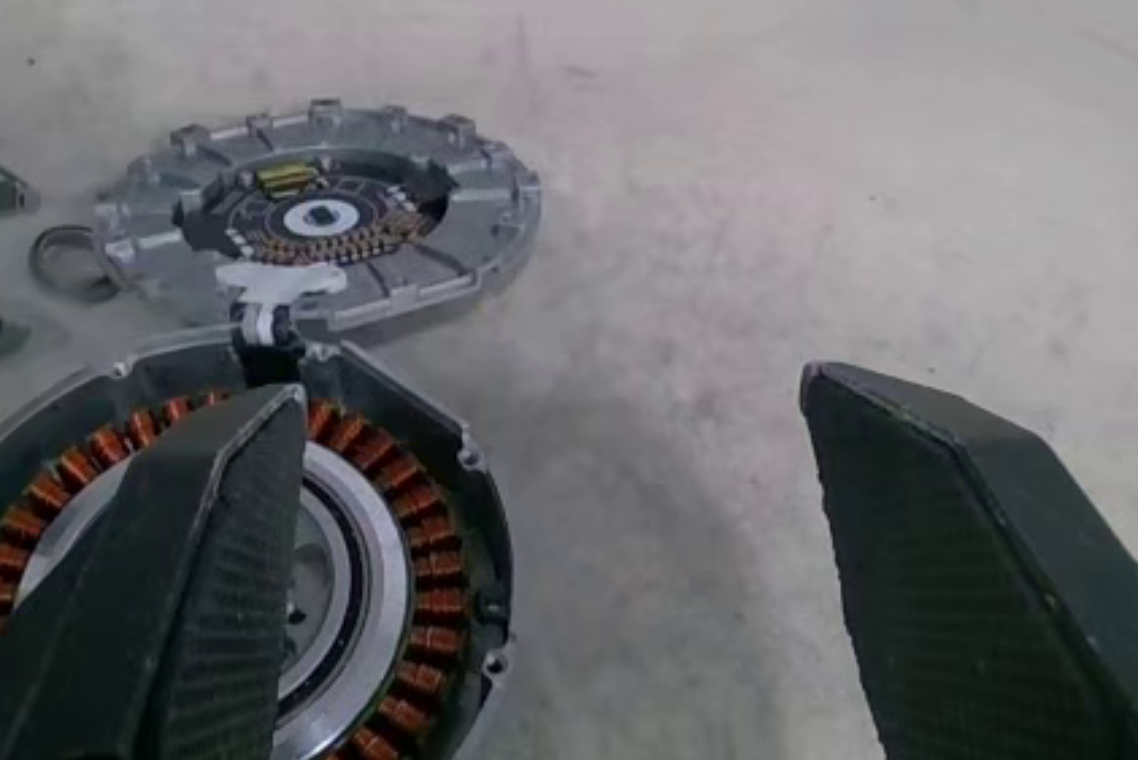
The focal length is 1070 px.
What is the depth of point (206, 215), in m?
0.229
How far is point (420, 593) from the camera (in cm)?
16.3
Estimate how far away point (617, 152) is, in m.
0.254
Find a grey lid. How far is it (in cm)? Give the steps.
Location: (393, 196)
Opposite edges: (103, 198), (534, 235)
Size in the image = sqrt((534 - 103)^2 + (235 - 198)^2) = 433 px
Actual size ≈ 9.2 cm
Distance from the camera = focal length * actual size / size in the image = 1070 * 9.2 / 433 = 22.7 cm
